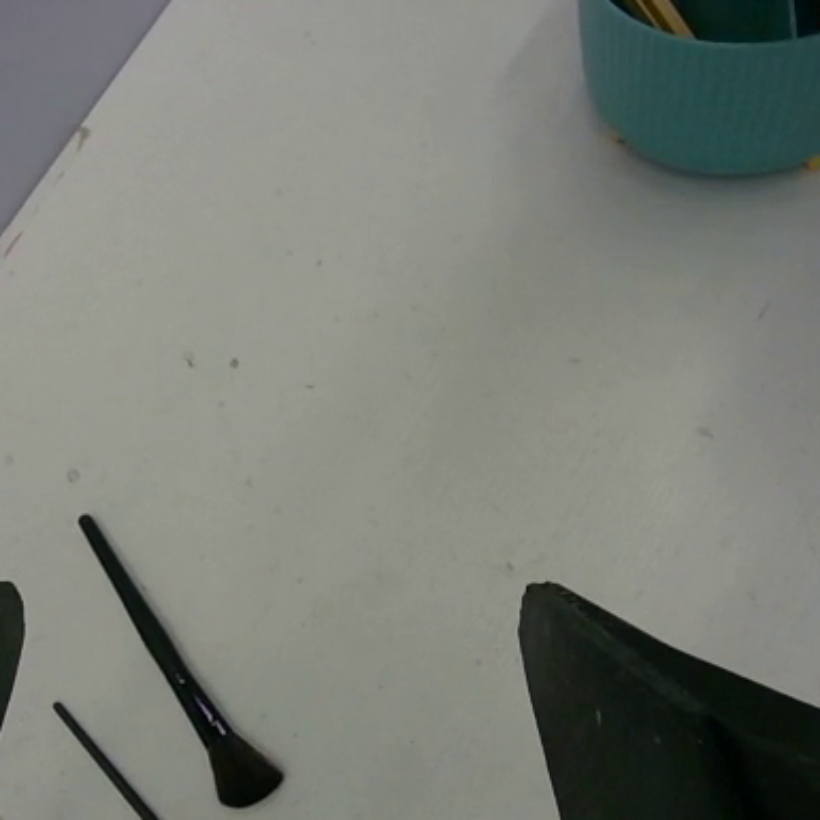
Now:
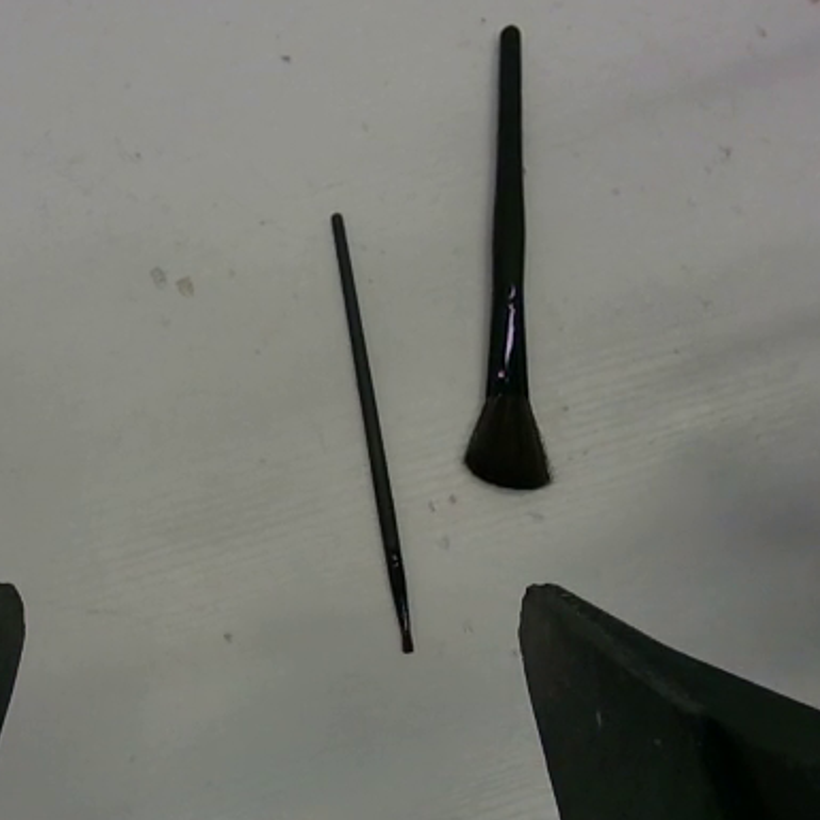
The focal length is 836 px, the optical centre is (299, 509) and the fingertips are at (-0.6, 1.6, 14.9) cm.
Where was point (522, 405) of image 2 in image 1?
[230, 738]
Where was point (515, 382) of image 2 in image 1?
[221, 724]
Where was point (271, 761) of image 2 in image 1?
out of view
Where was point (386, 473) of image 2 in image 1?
out of view
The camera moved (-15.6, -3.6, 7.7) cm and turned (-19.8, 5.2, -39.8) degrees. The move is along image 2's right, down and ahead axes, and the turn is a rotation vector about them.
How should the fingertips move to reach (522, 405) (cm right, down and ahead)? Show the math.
Match in image 1: (230, 738)
Lens distortion: small
Without the rotation = (230, 738) rotated by (19.8, -5.2, 39.8) degrees = (126, 345)
Disparity in x = 126 - 522 = -396 px
Pixels from centre = 126 - 299 = -173 px
Depth = (focal length * move right - pixels from centre * move ahead) / disparity = (836 * (-15.6) - (-173) * 7.7) / (-396) = (-13041.6 - (-1332.1)) / (-396) = -11709.5 / (-396) = 29.6 cm
Right of the camera = (x - centre x) * depth / focal length = (522 - 299) * 29.6 / 836 = 7.9 cm
Down from the camera = (y - centre y) * depth / focal length = (405 - 509) * 29.6 / 836 = -3.7 cm
From the fingertips = (right, down, depth) - fingertips = (7.9, -3.7, 29.6) - (-0.6, 1.6, 14.9) = (8.5, -5.3, 14.7) cm
Between the fingers? no
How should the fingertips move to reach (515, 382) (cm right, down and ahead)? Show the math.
Match in image 1: (221, 724)
Lens distortion: small
Without the rotation = (221, 724) rotated by (19.8, -5.2, 39.8) degrees = (127, 328)
Disparity in x = 127 - 515 = -388 px
Pixels from centre = 127 - 299 = -172 px
Depth = (focal length * move right - pixels from centre * move ahead) / disparity = (836 * (-15.6) - (-172) * 7.7) / (-388) = (-13041.6 - (-1324.4)) / (-388) = -11717.2 / (-388) = 30.2 cm
Right of the camera = (x - centre x) * depth / focal length = (515 - 299) * 30.2 / 836 = 7.8 cm
Down from the camera = (y - centre y) * depth / focal length = (382 - 509) * 30.2 / 836 = -4.6 cm
From the fingertips = (right, down, depth) - fingertips = (7.8, -4.6, 30.2) - (-0.6, 1.6, 14.9) = (8.4, -6.2, 15.3) cm
Between the fingers? no
